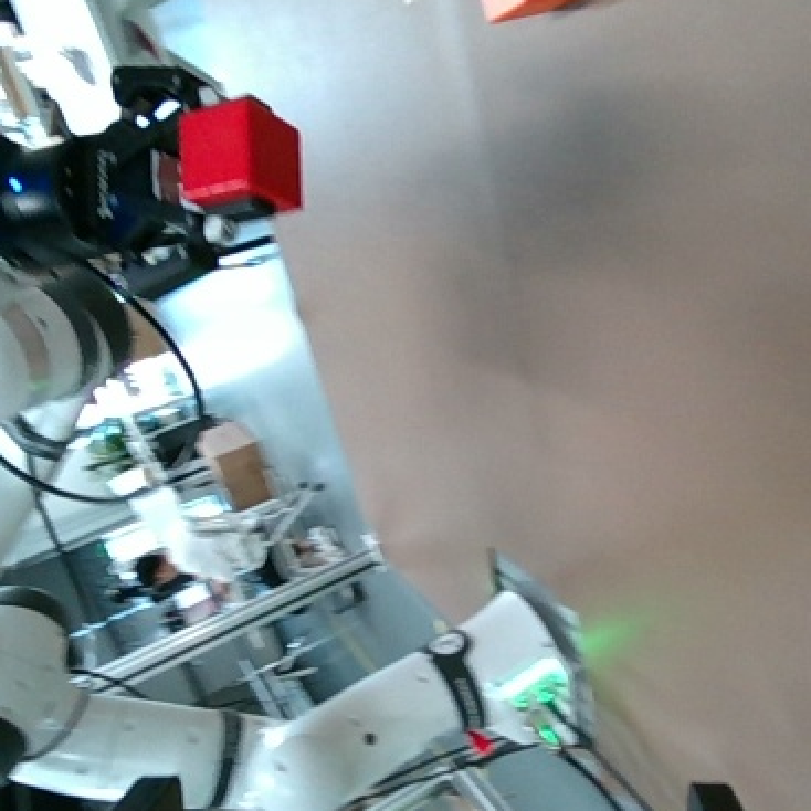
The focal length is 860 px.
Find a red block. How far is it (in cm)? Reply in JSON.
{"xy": [237, 146], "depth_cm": 45.2}
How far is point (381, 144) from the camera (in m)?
0.92
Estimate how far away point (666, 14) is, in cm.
50.6
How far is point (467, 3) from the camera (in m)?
0.68
